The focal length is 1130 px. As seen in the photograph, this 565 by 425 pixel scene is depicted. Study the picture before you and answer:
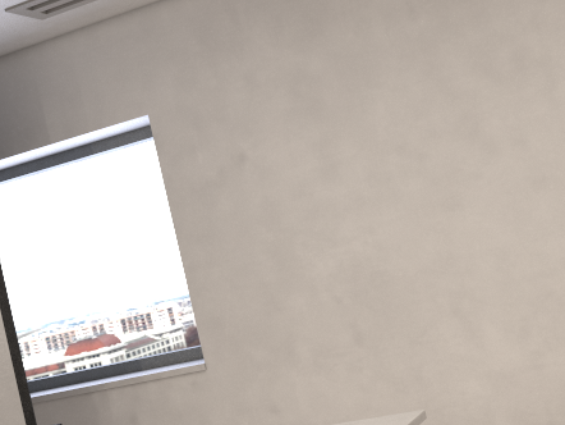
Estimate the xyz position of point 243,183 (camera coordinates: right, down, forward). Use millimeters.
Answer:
(-213, -155, 6146)

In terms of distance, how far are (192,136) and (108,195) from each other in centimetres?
93

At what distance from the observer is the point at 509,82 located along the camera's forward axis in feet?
18.6

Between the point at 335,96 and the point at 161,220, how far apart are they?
4.76 feet

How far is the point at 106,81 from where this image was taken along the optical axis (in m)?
6.40

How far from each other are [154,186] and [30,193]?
878mm

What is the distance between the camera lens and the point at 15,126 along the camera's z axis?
21.7ft

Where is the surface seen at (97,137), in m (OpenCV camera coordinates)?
(-1.10, -0.45, 6.72)

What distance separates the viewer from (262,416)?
6.16m

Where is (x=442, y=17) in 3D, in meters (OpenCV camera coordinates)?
(0.79, -0.97, 5.76)

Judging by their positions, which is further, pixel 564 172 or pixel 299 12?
pixel 299 12

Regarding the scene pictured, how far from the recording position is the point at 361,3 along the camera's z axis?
5899mm

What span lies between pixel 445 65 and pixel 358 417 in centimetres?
186

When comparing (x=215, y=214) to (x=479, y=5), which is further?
(x=215, y=214)

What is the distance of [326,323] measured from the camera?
19.7 ft

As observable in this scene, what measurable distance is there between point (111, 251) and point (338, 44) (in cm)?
198

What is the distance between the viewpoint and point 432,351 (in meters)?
5.83

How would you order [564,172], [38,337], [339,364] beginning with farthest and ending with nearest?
[38,337], [339,364], [564,172]

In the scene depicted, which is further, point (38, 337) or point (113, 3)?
point (38, 337)

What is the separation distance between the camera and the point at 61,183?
23.0ft

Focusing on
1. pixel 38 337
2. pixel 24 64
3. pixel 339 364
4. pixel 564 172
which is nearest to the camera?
pixel 564 172

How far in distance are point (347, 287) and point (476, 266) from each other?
0.68 meters

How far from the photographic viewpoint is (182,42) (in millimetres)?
6239
